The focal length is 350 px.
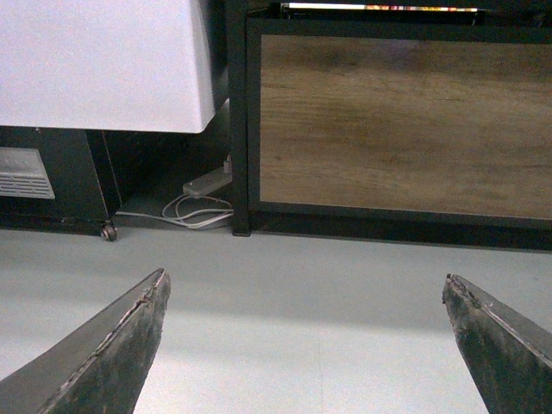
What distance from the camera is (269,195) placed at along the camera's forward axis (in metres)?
0.905

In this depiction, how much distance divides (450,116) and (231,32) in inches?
20.05

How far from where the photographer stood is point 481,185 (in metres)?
0.847

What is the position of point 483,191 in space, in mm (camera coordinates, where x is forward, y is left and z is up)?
(855, -519, 51)

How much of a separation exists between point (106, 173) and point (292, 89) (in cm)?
56.9

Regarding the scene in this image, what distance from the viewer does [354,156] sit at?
0.829m

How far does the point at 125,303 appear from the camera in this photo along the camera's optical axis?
3.16 inches

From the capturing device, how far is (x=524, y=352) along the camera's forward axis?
0.071 meters

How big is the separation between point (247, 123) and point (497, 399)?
2.568 feet

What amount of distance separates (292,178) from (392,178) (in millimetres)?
247

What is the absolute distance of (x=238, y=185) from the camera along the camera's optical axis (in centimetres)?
90.7

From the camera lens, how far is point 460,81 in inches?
28.38

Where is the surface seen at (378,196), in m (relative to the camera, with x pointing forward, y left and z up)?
(0.877, -0.260, 0.039)

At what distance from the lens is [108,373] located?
7.0cm
